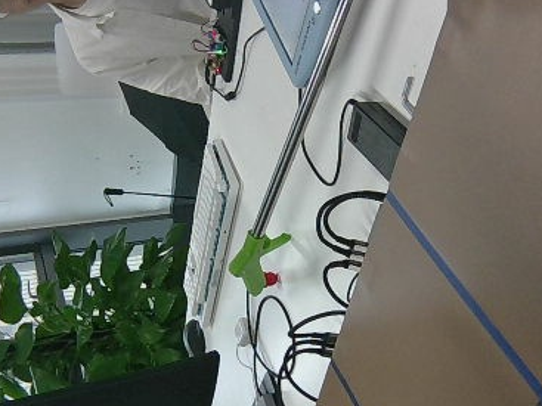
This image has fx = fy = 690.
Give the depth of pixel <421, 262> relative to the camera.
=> 0.591 m
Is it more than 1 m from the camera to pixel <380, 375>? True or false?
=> false
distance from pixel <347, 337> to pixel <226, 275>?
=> 0.641 m
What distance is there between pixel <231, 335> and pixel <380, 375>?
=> 0.704 m
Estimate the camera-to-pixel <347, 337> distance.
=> 0.733 m
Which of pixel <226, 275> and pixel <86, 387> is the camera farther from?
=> pixel <226, 275>
